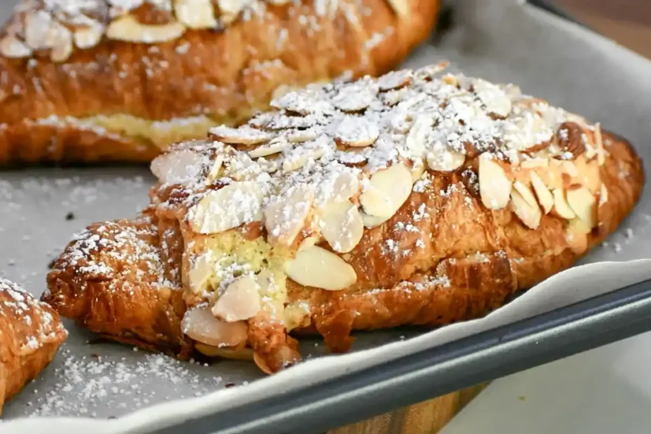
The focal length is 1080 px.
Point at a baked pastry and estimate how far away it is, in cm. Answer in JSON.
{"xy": [349, 219], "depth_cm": 25.4}
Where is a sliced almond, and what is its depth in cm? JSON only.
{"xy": [142, 30], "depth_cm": 31.7}
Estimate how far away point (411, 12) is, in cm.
34.3
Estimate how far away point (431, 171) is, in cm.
26.3
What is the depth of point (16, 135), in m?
0.318
